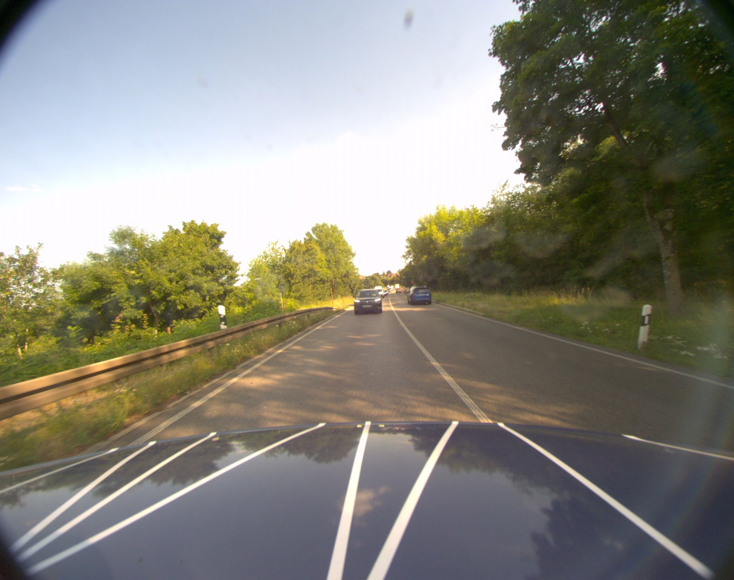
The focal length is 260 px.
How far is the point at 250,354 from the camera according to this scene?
21.3ft

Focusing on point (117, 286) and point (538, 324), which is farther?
point (117, 286)

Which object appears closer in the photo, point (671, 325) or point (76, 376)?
point (76, 376)

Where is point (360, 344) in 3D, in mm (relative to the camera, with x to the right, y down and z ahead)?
(-254, 1583, 7923)

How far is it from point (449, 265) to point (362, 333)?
127ft

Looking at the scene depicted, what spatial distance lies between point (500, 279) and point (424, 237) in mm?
14798

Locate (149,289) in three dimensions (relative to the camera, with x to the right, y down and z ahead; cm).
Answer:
(-1173, -19, 1382)

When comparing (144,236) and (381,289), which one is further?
(381,289)

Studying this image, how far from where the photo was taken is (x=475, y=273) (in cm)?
3904

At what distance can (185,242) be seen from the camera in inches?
728

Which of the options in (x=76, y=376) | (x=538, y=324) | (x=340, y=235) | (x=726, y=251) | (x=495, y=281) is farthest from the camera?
(x=340, y=235)

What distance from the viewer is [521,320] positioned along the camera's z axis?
11389mm

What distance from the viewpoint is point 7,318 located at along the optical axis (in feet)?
53.8

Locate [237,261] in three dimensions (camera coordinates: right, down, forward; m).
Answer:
(-10.48, -2.46, 20.55)

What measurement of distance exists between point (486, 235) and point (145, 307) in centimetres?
3186

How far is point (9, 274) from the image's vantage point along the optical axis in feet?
51.3

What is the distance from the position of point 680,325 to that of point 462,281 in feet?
121

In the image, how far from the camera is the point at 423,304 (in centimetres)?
2451

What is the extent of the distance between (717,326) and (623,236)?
13.7 meters

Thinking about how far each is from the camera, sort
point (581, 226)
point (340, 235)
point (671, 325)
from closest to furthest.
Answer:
point (671, 325)
point (581, 226)
point (340, 235)

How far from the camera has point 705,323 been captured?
7.55 metres

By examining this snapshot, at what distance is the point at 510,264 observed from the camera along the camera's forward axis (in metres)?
31.4

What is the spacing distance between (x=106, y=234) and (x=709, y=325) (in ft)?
85.2
